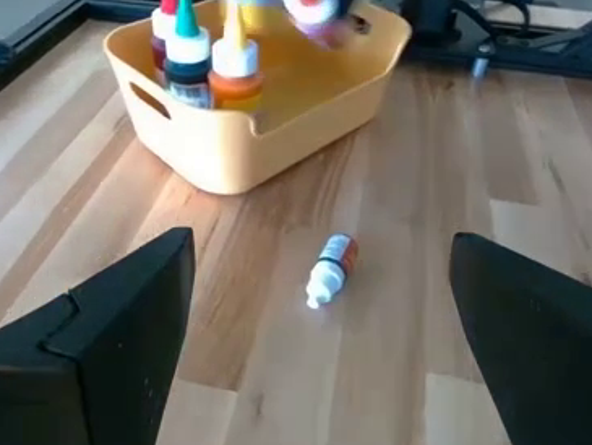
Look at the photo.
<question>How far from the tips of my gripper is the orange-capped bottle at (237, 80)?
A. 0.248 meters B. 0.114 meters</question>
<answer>A</answer>
